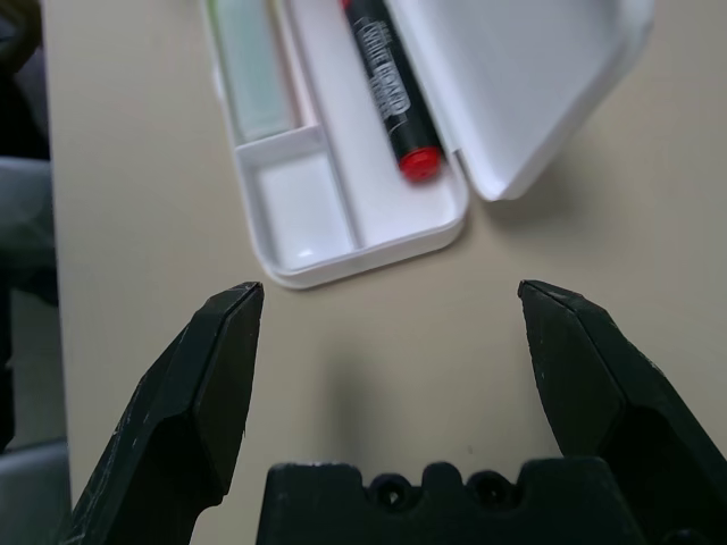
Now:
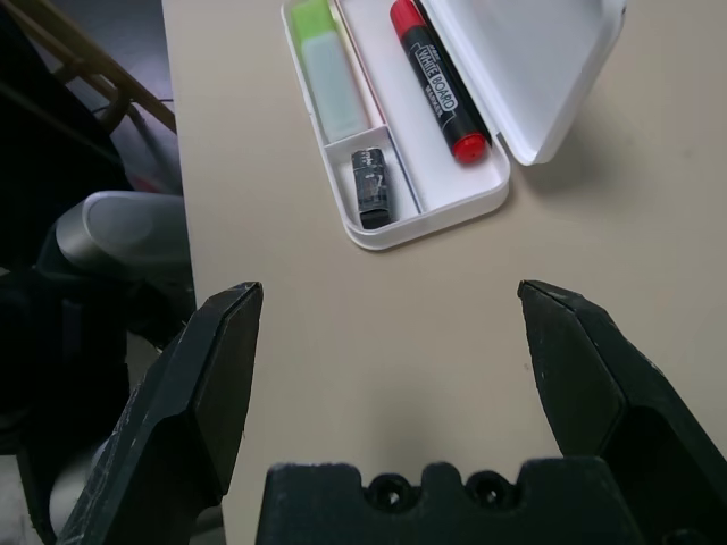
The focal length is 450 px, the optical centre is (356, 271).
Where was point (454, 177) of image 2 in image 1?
[399, 198]
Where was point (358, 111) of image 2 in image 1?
[284, 102]
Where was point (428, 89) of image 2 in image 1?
[374, 80]
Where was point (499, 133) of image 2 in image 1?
[458, 150]
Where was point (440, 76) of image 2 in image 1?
[390, 65]
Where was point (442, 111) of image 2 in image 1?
[390, 113]
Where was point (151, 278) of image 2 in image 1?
[39, 269]
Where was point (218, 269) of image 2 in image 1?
[92, 301]
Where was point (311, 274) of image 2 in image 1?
hidden
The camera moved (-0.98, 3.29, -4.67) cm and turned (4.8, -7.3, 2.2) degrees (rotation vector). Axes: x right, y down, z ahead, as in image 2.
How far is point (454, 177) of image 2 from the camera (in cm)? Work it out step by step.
Same point in image 1: (399, 198)
Lens distortion: small
Corrected for the turn = (399, 198) rotated by (-4.8, 7.3, -2.2) degrees = (455, 233)
Parallax in y = 233 - 177 = 56 px
Pixels from centre = 233 - 271 = -38 px
Depth = (focal length * move down - pixels from centre * move ahead) / parallax = (450 * 3.29 - (-38) * (-4.67)) / 56 = (1480.5 - 177.46) / 56 = 1303.04 / 56 = 23.3 cm
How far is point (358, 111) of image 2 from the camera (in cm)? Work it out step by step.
Same point in image 1: (284, 102)
Lens distortion: small
Corrected for the turn = (284, 102) rotated by (-4.8, 7.3, -2.2) degrees = (338, 147)
Parallax in y = 147 - 111 = 36 px
Pixels from centre = 147 - 271 = -124 px
Depth = (focal length * move down - pixels from centre * move ahead) / parallax = (450 * 3.29 - (-124) * (-4.67)) / 36 = (1480.5 - 579.08) / 36 = 901.42 / 36 = 25.0 cm
